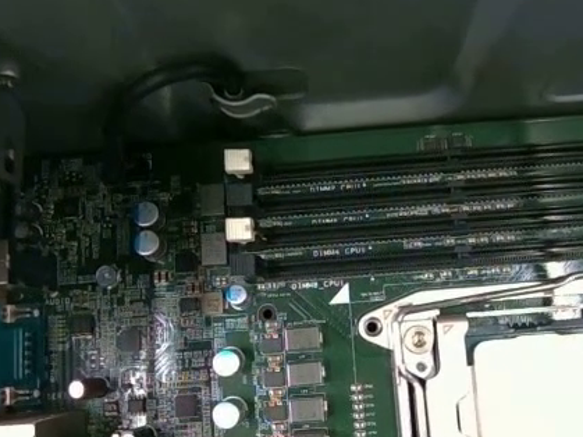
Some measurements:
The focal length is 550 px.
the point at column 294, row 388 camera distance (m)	0.160
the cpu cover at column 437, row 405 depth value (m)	0.153
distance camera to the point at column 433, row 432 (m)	0.152
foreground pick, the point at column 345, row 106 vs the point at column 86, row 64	point at column 86, row 64
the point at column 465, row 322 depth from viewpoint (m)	0.157
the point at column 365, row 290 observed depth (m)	0.168
